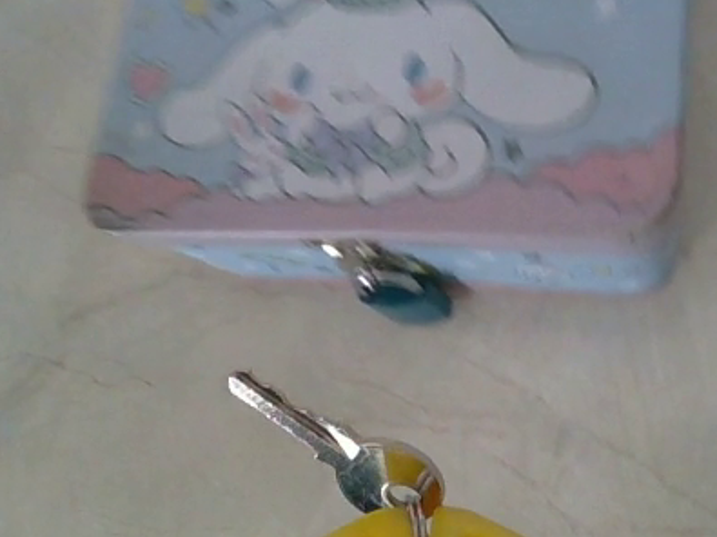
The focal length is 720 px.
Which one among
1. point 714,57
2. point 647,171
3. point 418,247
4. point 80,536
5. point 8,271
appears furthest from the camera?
point 8,271

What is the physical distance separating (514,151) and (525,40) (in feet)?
0.097

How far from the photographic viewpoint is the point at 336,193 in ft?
0.622

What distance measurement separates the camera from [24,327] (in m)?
0.332

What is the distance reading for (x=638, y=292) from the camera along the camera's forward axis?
221 millimetres

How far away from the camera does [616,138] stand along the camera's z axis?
0.161 metres

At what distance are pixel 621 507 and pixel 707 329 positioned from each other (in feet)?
0.197

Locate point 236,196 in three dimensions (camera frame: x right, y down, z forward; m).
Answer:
(-0.034, -0.020, 0.203)

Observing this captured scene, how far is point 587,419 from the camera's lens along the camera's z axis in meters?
0.219

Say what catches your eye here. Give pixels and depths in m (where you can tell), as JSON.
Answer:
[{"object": "blue dog tin", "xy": [400, 80], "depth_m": 0.190}, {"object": "padlock", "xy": [405, 292], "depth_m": 0.224}, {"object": "key", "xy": [291, 421]}]

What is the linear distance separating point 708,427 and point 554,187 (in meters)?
0.096

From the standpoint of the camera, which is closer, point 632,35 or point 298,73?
point 632,35

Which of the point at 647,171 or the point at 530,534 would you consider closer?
the point at 647,171

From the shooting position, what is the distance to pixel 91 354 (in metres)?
0.311

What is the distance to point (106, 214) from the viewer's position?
0.222 metres

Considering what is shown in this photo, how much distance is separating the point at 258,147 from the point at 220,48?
0.125ft

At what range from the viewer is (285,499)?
256 millimetres

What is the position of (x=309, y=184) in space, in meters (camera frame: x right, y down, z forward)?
(-0.013, -0.023, 0.194)
